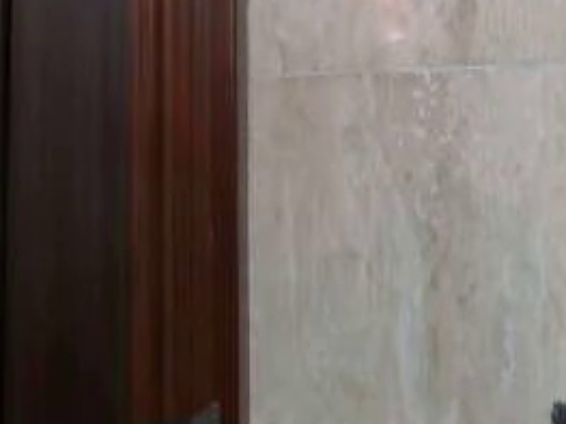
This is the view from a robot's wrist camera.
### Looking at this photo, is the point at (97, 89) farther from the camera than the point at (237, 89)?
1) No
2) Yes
2) Yes

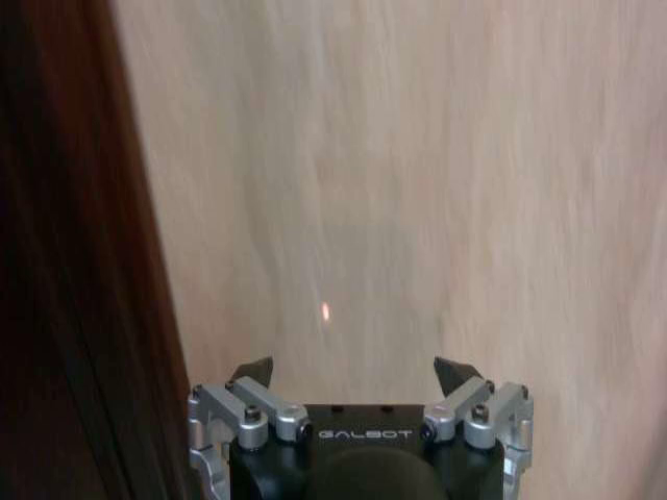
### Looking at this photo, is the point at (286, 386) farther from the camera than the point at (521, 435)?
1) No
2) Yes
2) Yes

